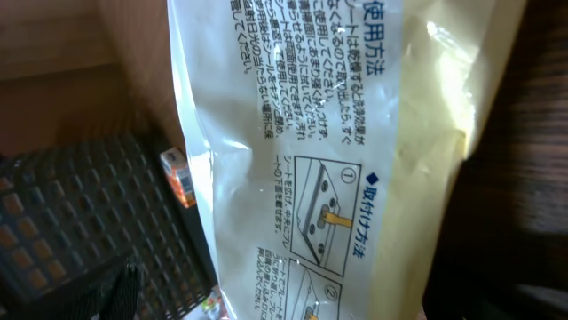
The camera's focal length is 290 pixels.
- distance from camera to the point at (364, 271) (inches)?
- about 3.0 inches
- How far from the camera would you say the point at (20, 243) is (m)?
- about 0.368 metres
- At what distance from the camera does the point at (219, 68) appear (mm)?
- about 82 millimetres
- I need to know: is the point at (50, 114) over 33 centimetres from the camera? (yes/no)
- yes
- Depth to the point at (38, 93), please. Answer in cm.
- about 64.1 centimetres
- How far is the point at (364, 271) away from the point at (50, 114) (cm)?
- about 81.4 centimetres
